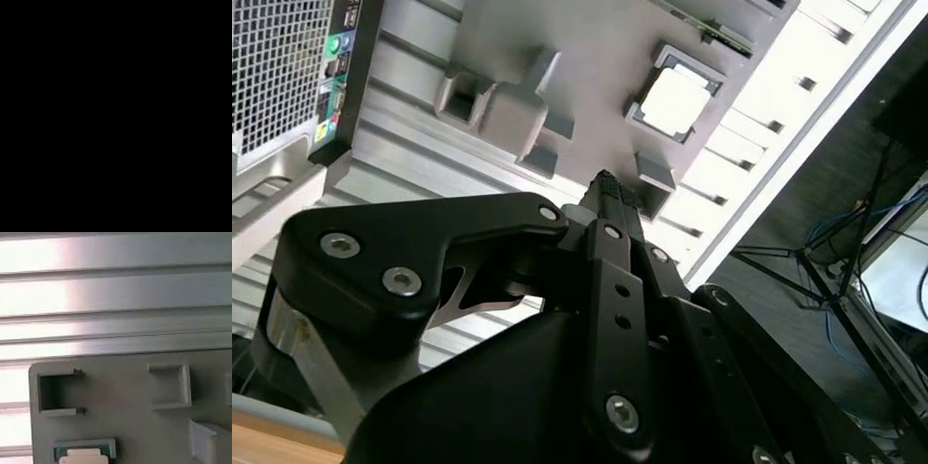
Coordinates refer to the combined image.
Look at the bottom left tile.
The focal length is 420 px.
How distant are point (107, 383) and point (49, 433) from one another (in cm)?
6.8

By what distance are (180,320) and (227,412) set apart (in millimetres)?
94

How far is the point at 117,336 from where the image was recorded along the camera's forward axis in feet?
1.276

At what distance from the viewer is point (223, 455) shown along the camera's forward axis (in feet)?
0.749

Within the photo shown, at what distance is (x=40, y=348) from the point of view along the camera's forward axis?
0.390m

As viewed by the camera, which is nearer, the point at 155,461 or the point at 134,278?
the point at 155,461

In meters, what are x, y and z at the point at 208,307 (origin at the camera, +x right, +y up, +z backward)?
(0.086, 0.038, -0.386)

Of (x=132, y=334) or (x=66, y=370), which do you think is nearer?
(x=66, y=370)

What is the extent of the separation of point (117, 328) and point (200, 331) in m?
0.077

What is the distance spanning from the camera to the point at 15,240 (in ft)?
1.316

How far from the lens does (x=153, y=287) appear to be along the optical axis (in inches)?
15.34

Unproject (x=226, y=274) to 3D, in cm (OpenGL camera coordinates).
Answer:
(10.3, 6.8, -38.7)

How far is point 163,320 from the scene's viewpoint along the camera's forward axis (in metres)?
0.387

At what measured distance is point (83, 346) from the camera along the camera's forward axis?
388 millimetres

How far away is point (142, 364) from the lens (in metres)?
0.377

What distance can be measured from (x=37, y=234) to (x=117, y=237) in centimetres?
7.5

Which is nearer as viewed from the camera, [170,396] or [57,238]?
[170,396]
